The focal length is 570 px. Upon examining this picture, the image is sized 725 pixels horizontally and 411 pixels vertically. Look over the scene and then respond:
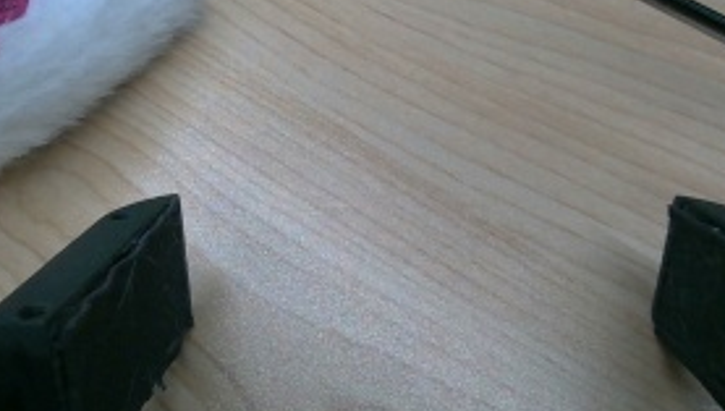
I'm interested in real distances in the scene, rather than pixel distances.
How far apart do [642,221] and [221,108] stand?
8.9 centimetres

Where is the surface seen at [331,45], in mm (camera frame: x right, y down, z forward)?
(-7, -37, 130)

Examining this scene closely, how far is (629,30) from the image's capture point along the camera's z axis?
130 millimetres

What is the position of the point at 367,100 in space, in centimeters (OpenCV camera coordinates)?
(0.1, -2.3, 12.3)

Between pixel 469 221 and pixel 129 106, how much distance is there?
77 mm

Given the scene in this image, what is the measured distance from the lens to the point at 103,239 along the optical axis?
0.250 feet

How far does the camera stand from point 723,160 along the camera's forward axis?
11.3 centimetres

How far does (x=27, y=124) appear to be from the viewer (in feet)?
0.37

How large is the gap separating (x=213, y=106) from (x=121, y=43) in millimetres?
23

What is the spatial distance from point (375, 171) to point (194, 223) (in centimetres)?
3.7

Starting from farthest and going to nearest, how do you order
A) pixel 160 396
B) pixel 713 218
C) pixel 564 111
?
pixel 564 111 > pixel 160 396 > pixel 713 218

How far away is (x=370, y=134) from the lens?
0.12 m

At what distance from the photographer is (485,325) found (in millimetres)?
100

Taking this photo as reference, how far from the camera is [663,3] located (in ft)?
0.44

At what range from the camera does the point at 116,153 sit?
0.389 feet

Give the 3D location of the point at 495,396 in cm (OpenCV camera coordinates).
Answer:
(2.2, 3.2, 9.5)

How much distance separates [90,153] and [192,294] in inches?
1.57

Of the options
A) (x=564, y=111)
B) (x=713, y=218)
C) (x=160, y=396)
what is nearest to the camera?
(x=713, y=218)

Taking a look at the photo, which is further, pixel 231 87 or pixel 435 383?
pixel 231 87

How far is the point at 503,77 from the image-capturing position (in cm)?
12.4

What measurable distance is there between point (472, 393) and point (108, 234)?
0.06 meters

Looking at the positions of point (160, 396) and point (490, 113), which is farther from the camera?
point (490, 113)

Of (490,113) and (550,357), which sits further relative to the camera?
(490,113)
